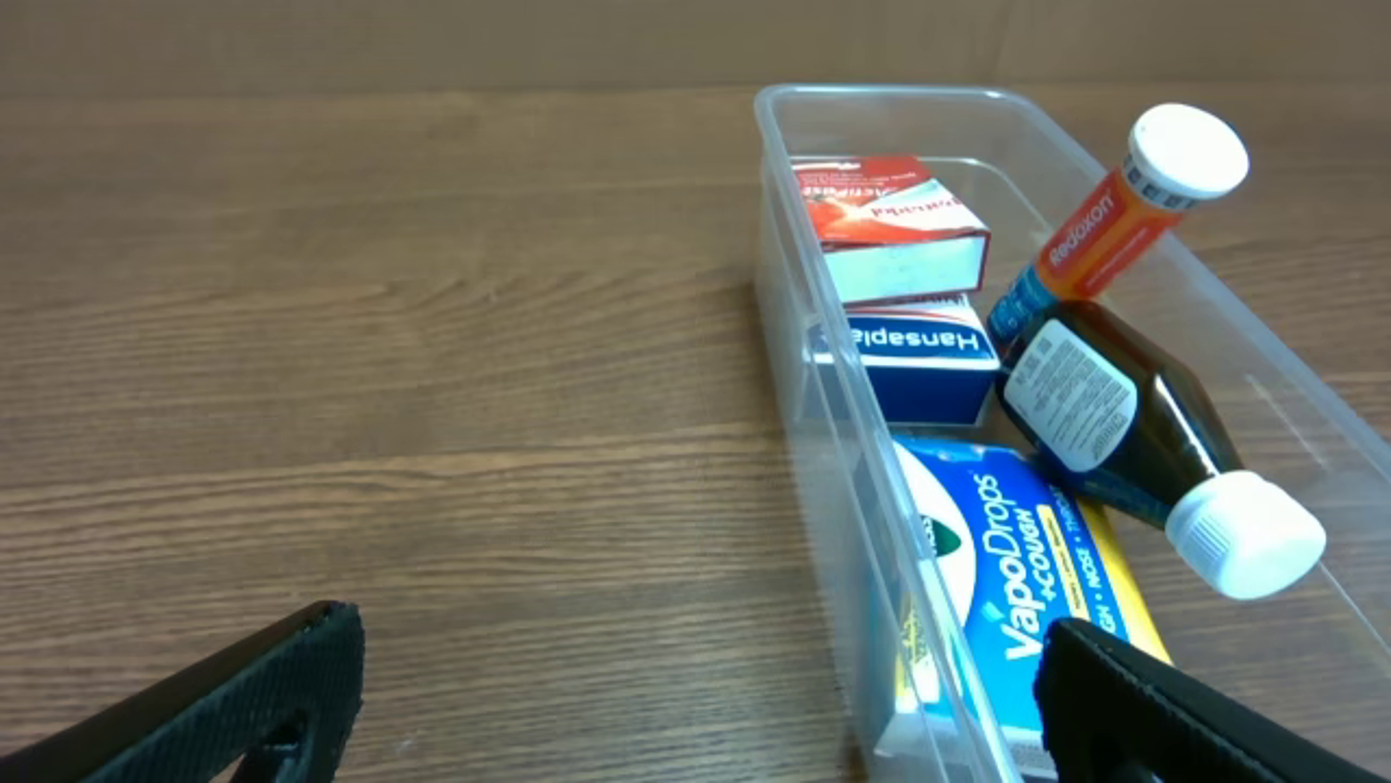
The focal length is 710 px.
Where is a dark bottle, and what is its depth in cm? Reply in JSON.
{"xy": [1109, 403], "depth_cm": 22.3}
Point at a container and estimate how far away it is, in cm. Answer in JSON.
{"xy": [1287, 651], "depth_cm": 24.2}
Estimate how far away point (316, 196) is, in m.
0.423
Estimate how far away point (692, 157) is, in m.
0.482
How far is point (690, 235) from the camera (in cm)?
41.1
